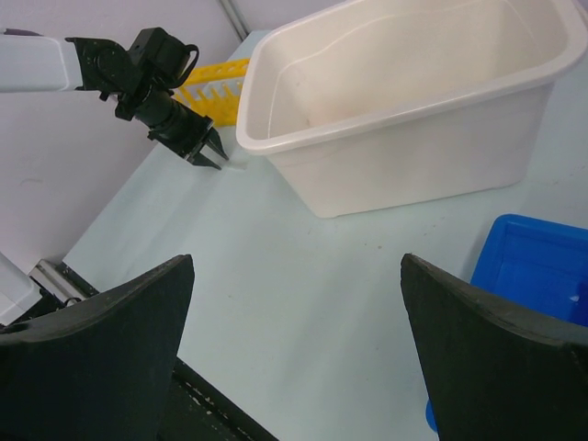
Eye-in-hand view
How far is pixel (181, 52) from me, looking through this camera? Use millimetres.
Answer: 495 mm.
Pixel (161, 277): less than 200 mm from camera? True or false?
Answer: True.
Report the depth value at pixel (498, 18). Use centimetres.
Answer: 44.0 cm.
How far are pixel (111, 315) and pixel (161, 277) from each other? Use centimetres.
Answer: 3.0 cm.
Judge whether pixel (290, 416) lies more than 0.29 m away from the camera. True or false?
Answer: True.
